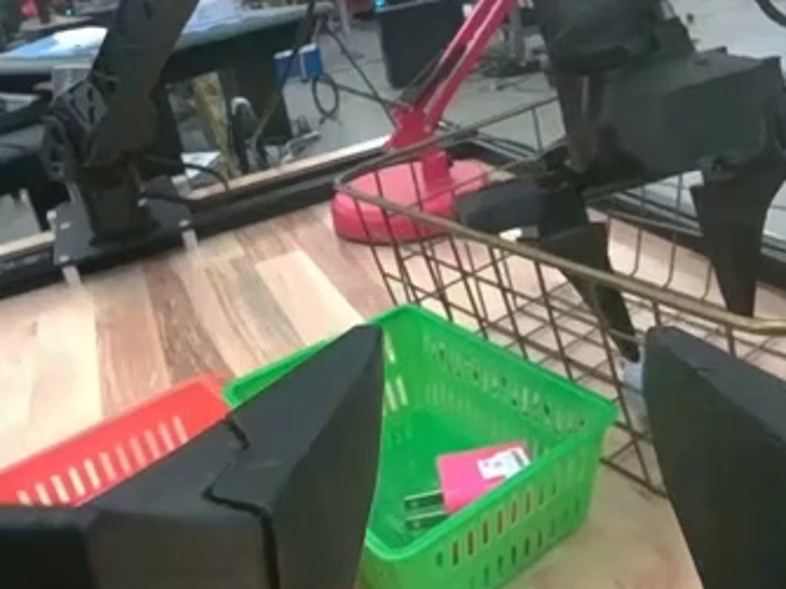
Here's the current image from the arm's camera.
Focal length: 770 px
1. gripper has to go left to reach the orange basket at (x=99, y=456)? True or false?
True
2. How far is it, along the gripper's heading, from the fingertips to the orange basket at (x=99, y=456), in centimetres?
That'd be 19.0 centimetres.
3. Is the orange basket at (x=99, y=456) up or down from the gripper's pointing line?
Move the gripper down.
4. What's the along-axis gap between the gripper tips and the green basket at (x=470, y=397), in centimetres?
Still 22.6 centimetres.
